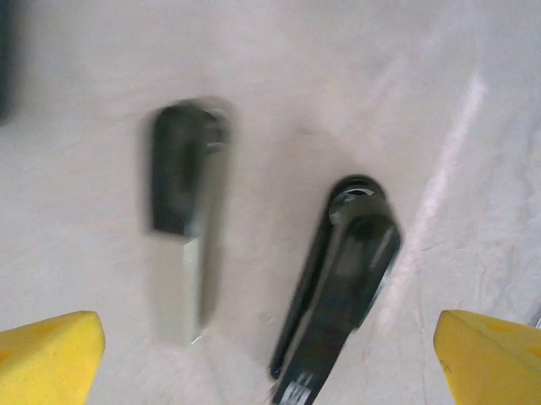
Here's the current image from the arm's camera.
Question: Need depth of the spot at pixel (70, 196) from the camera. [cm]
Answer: 22.3 centimeters

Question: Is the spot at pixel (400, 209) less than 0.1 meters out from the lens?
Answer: No

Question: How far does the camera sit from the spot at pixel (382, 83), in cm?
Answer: 19.0 centimeters

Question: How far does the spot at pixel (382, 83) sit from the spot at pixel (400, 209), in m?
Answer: 0.076 meters

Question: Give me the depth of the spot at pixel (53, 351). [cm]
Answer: 7.3 centimeters

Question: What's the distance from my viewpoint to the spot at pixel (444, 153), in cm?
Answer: 19.5 centimeters

